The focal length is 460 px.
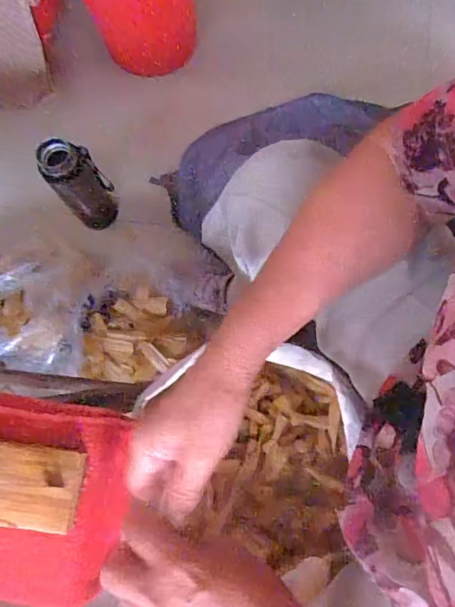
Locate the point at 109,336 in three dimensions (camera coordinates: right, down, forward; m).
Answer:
(-0.194, 0.055, 0.792)

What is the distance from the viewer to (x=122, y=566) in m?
0.31

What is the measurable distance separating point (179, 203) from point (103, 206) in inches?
5.36

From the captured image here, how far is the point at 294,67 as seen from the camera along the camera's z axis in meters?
1.07

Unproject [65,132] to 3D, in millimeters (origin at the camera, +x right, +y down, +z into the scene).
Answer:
(-359, -383, 1071)

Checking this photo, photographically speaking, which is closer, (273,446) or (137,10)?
(273,446)

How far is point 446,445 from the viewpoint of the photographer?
10.02 inches

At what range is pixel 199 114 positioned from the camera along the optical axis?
46.27 inches

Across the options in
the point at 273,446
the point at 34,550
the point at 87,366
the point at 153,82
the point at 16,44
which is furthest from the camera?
the point at 153,82

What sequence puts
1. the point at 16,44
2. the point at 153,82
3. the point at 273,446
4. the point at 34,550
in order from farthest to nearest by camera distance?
the point at 153,82 → the point at 16,44 → the point at 273,446 → the point at 34,550

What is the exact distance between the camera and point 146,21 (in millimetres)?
876

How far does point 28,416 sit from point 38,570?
117 millimetres

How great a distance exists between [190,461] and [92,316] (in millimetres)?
530

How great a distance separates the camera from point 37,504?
0.37m

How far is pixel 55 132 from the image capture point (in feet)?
3.49

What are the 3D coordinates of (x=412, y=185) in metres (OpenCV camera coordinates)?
(0.133, -0.084, 0.323)

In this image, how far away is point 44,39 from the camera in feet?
3.02

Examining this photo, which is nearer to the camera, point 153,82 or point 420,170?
point 420,170

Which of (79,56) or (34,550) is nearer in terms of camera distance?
(34,550)

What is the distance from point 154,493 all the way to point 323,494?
1.103 ft

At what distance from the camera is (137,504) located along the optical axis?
345mm

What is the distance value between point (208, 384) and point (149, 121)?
3.277 ft

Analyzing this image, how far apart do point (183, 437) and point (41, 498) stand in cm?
14.0
